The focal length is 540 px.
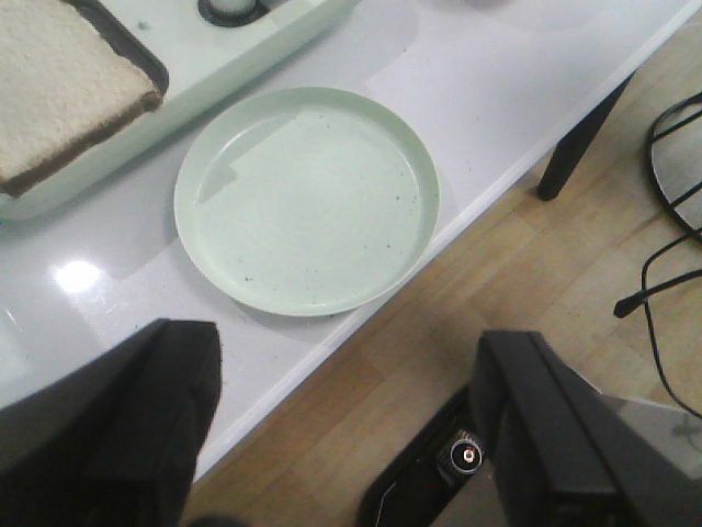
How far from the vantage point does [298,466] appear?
103.5 centimetres

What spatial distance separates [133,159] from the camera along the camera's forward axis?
40.8 centimetres

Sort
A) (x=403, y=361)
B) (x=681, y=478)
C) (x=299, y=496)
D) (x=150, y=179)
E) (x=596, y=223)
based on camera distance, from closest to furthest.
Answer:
(x=681, y=478) < (x=150, y=179) < (x=299, y=496) < (x=403, y=361) < (x=596, y=223)

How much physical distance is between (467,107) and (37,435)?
41.1 centimetres

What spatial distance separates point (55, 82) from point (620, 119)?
1377mm

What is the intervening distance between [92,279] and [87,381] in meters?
0.318

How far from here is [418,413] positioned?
107.6 centimetres

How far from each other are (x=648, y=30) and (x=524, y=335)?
1.551 feet

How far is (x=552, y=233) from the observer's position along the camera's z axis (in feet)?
4.082

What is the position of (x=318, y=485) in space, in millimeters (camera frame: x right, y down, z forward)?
(-63, 466, 1024)

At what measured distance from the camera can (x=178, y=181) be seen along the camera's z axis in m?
0.373

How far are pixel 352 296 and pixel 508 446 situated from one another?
0.890 feet

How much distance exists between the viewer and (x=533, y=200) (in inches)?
50.33

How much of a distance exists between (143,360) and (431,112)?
37.3cm

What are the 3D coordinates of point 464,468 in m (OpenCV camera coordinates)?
(0.194, 0.395, 0.934)

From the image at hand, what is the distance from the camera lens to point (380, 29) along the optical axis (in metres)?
0.468

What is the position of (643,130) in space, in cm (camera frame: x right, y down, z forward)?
(73.6, -27.5, 137.0)

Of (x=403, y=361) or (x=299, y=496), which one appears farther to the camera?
(x=403, y=361)

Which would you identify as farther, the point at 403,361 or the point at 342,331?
the point at 403,361

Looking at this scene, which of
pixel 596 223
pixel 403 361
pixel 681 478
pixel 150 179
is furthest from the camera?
pixel 596 223

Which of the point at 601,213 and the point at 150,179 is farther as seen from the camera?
the point at 601,213

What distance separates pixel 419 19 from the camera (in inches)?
18.67

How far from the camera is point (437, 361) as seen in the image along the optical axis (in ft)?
3.664
